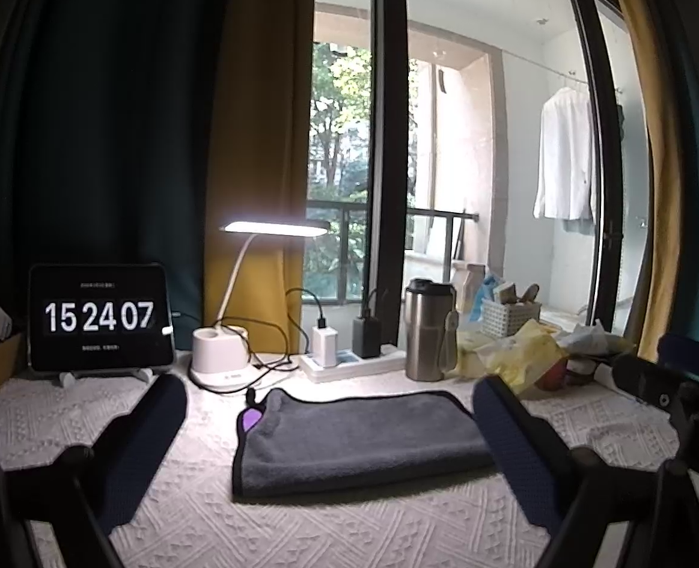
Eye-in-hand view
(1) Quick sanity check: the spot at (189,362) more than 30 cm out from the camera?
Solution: yes
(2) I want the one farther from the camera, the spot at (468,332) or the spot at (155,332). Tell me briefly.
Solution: The more distant is the spot at (468,332).
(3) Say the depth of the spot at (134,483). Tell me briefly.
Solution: Approximately 7.1 cm.
